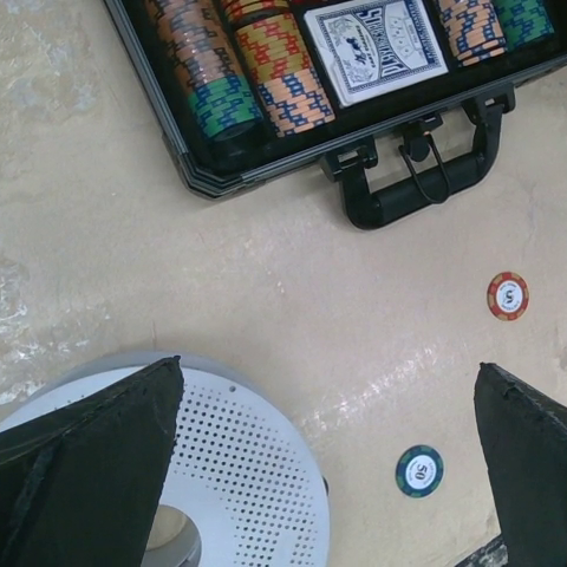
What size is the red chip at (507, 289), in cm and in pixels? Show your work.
Real size: about 4.0 cm
Edges: (507, 272), (507, 320)
Size in the image = 320 - 272 = 48 px
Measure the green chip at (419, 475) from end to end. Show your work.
Real size: about 4.0 cm
Edges: (419, 445), (419, 497)
Size in the image = 497 - 445 = 52 px
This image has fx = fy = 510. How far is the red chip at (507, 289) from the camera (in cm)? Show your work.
Depth = focal length * real size / size in the image = 510 * 4.0 / 48 = 42.5 cm
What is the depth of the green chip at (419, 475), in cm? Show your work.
Depth = focal length * real size / size in the image = 510 * 4.0 / 52 = 39.2 cm
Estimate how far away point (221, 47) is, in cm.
29.3
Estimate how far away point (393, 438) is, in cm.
38.3
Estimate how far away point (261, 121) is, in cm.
31.6
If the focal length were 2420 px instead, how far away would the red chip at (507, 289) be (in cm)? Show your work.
Depth = focal length * real size / size in the image = 2420 * 4.0 / 48 = 201.7 cm
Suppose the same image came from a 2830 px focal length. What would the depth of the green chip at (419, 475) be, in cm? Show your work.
Depth = focal length * real size / size in the image = 2830 * 4.0 / 52 = 217.7 cm
